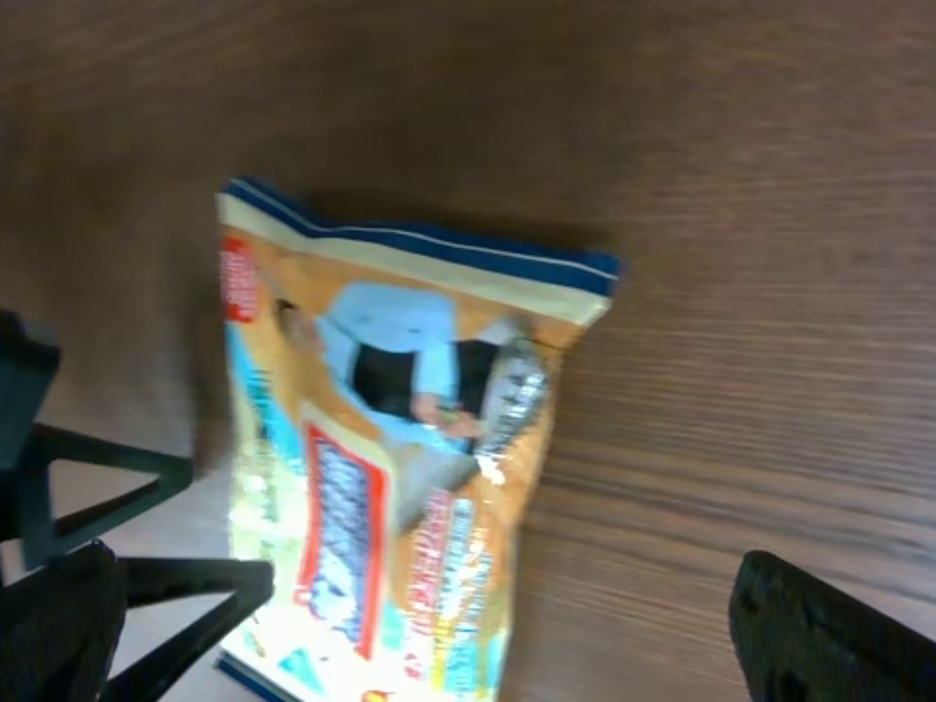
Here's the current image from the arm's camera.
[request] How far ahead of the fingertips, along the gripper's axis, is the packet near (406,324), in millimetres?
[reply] 94 mm.
